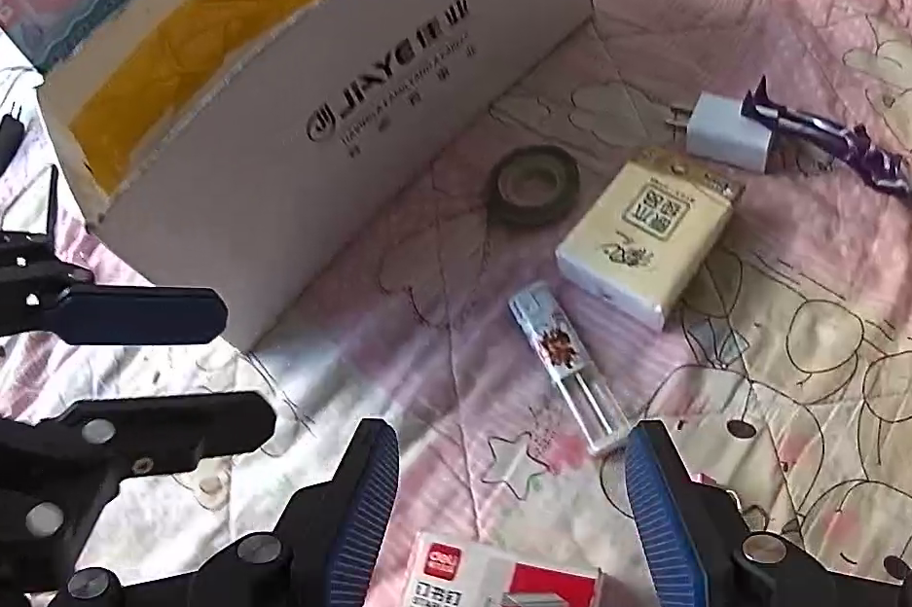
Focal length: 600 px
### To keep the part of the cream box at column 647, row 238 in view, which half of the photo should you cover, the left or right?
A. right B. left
B

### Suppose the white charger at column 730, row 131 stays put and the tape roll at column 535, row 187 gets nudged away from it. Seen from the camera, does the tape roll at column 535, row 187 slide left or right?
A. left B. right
A

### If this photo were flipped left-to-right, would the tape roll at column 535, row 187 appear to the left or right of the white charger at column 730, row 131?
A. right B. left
A

